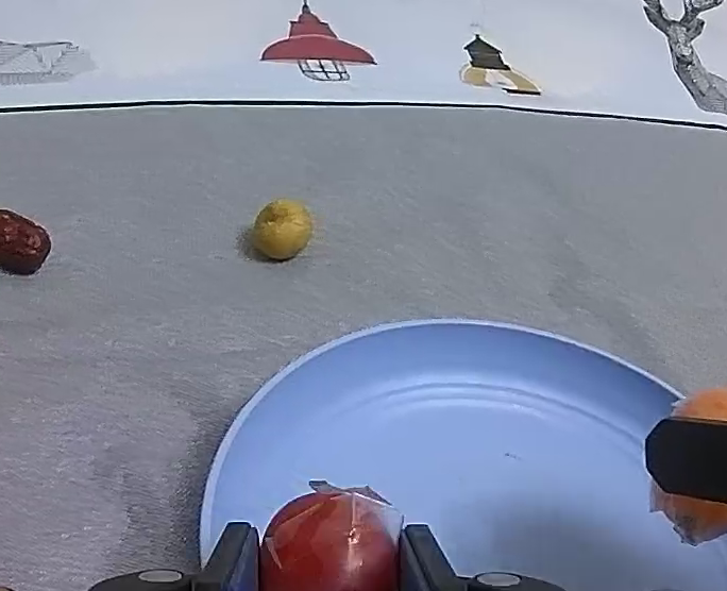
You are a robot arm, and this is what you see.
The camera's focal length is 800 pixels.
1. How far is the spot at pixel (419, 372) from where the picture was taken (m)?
0.281 meters
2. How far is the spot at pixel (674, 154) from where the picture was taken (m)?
0.542 meters
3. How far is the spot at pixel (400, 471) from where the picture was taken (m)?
0.256 meters
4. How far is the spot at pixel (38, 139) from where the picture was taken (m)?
0.383 meters
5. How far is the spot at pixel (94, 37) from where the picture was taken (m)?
0.470 meters
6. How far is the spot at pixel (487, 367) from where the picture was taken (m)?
0.290 meters
